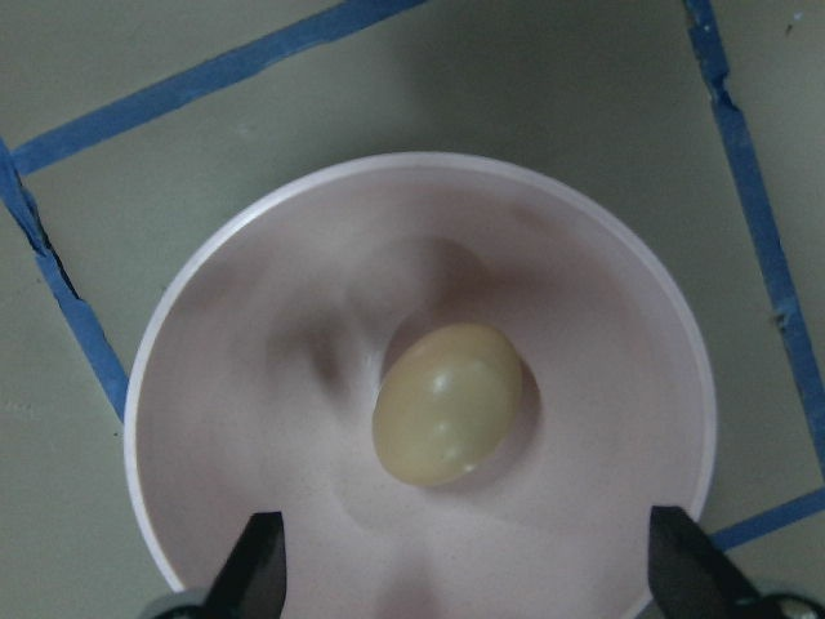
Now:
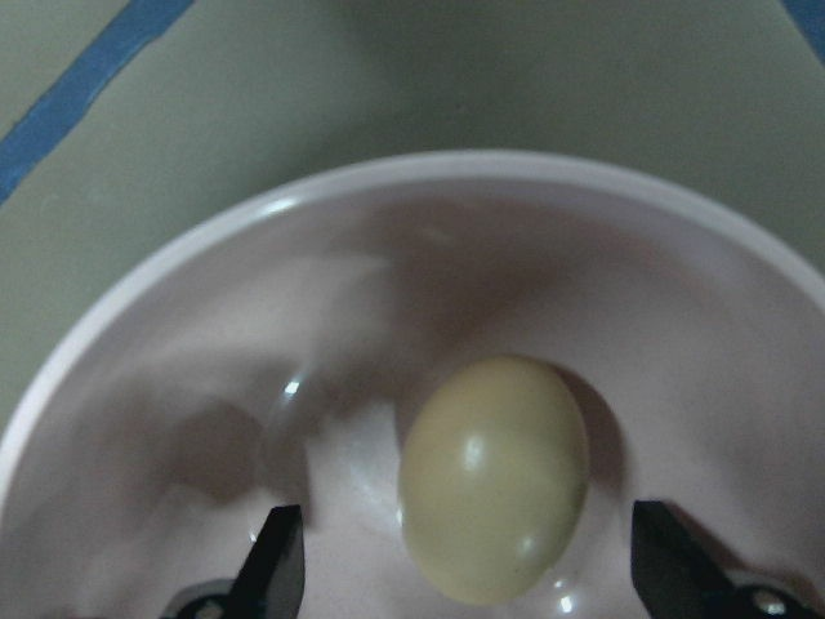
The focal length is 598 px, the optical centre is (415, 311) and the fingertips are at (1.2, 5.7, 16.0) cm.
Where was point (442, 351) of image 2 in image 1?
[446, 314]
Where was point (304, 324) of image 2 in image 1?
[366, 254]
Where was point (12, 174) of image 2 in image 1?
[189, 93]
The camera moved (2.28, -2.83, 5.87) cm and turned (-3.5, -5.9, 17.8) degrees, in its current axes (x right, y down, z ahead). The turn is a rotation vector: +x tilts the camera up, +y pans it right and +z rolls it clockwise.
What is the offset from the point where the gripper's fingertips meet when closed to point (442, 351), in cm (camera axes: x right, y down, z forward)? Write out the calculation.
Same point in image 1: (446, 314)
Lens distortion: small
With the camera's turn undone = (446, 314) rotated by (3.5, 5.9, -17.8) degrees = (501, 258)
Shift in y = 258 - 351 = -93 px
Pixels from centre = 258 - 311 = -53 px
Depth = (focal length · move down - pixels from centre · move ahead) / shift = (598 · (-2.83) - (-53) · 5.87) / (-93) = (-1692.34 - (-311.11)) / (-93) = -1381.23 / (-93) = 14.9 cm
Right of the camera = (x - centre x) · depth / focal length = (442 - 415) · 14.9 / 598 = 0.7 cm
Down from the camera = (y - centre y) · depth / focal length = (351 - 311) · 14.9 / 598 = 1.0 cm
Offset = (right, down, depth) - fingertips = (0.7, 1.0, 14.9) - (1.2, 5.7, 16.0) = (-0.5, -4.7, -1.1) cm
Would the fingertips close on that exact spot? no
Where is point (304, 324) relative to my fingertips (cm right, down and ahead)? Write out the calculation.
Same point in image 1: (366, 254)
Lens distortion: small
With the camera's turn undone = (366, 254) rotated by (3.5, 5.9, -17.8) degrees = (406, 226)
Shift in x = 406 - 304 = 102 px
Pixels from centre = 406 - 415 = -9 px
Depth = (focal length · move right - pixels from centre · move ahead) / shift = (598 · 2.28 - (-9) · 5.87) / 102 = (1363.44 - (-52.83)) / 102 = 1416.27 / 102 = 13.9 cm
Right of the camera = (x - centre x) · depth / focal length = (304 - 415) · 13.9 / 598 = -2.6 cm
Down from the camera = (y - centre y) · depth / focal length = (324 - 311) · 13.9 / 598 = 0.3 cm
Offset = (right, down, depth) - fingertips = (-2.6, 0.3, 13.9) - (1.2, 5.7, 16.0) = (-3.8, -5.4, -2.1) cm
Would the fingertips close on that exact spot? no
